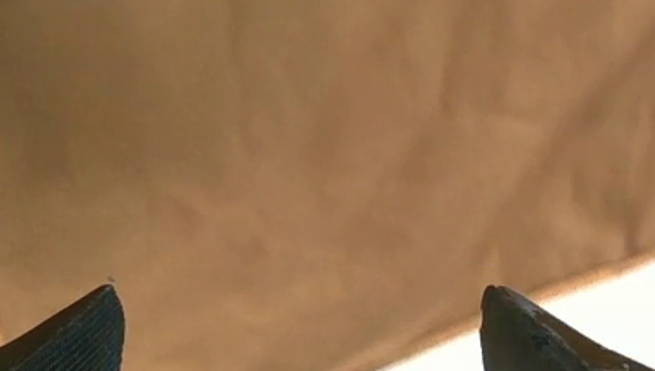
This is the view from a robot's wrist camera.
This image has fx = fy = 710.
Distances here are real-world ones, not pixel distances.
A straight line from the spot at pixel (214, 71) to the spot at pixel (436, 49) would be 2.7 inches long.
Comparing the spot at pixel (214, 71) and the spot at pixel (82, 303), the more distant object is the spot at pixel (214, 71).
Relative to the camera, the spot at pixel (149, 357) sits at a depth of 8.1 inches.
